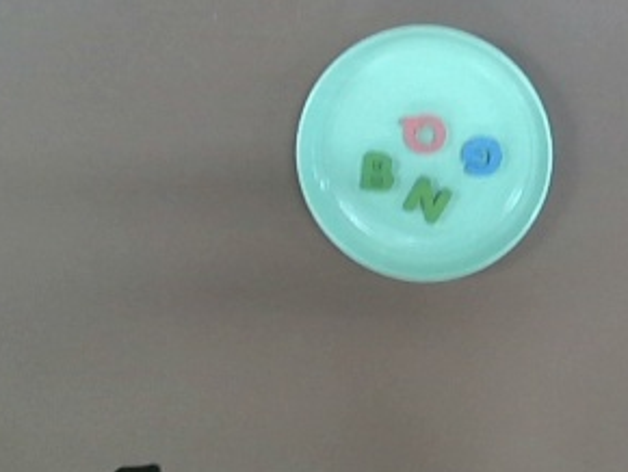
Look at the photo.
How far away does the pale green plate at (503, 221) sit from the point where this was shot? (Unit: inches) That's 25.8 inches.
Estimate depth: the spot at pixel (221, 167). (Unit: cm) 70.5 centimeters.
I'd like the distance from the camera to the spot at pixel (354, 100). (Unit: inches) Roughly 26.0 inches.
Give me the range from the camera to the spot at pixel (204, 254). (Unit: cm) Its depth is about 72.8 centimeters.
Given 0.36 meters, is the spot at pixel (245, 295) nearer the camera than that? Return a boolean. False
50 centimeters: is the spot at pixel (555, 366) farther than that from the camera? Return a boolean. True
